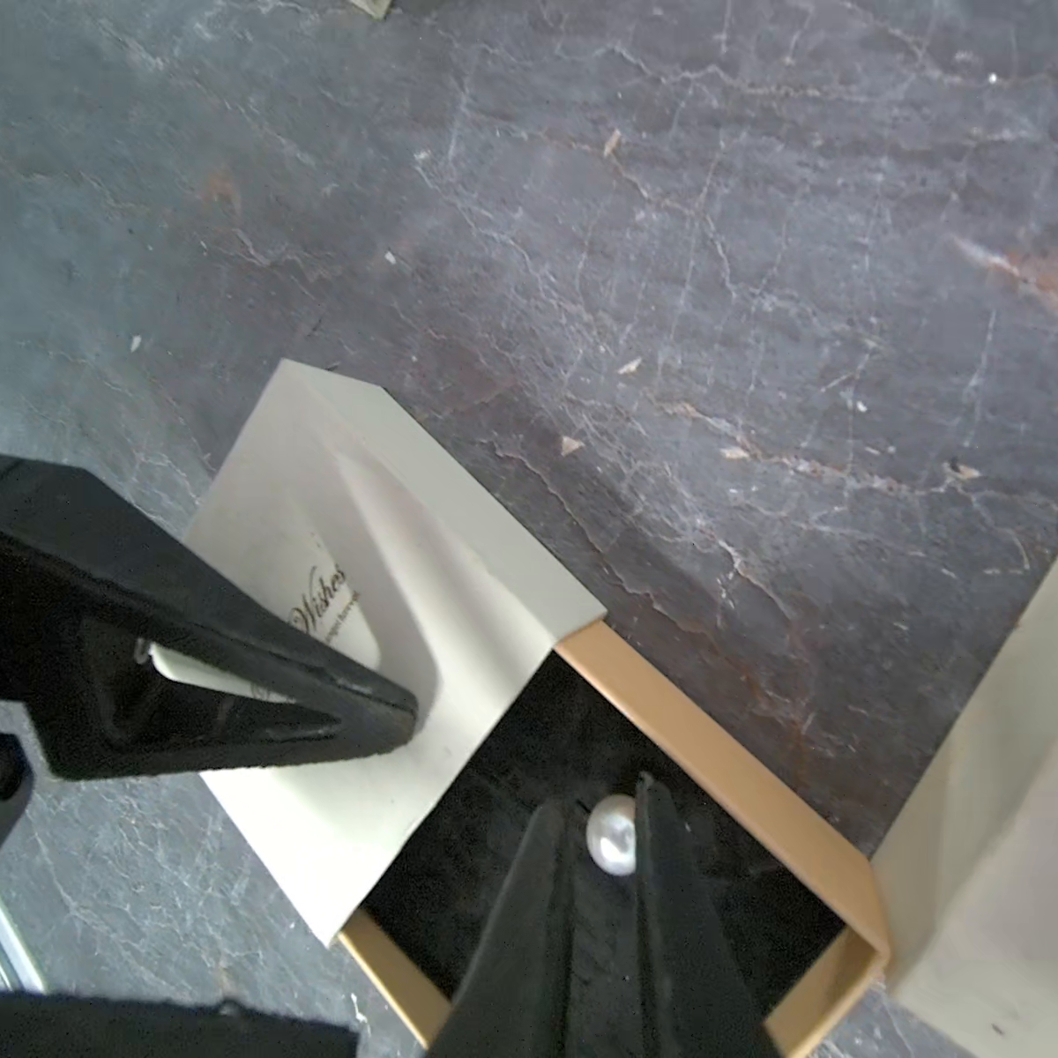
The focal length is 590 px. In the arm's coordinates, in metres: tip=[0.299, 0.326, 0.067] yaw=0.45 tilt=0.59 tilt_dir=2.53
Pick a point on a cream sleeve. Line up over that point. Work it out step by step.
Cream sleeve: pixel (391, 586)
Spot straight below the gripper: (646, 772)
Gap right in the picture ~ -0.055 m
Gap up in the picture ~ 0.036 m
Picture right, in the arm's axes = (cos(yaw), sin(yaw)) = (cos(0.45), sin(0.45)) = (0.900, 0.435)
Picture up, in the arm's axes = (-sin(yaw), cos(yaw)) = (-0.435, 0.900)
Move = gap right * picture right + gap up * picture up = -0.055 * (0.900, 0.435) + 0.036 * (-0.435, 0.900) = (-0.065, 0.008) m
Goal = tip + move = (0.299, 0.326) + (-0.065, 0.008) = (0.234, 0.334) m
Length of the move = sqrt((-0.065)**2 + 0.008**2) = 0.065 m
Already lined up (within 0.02 m)? 0.065 >= 0.02, so no
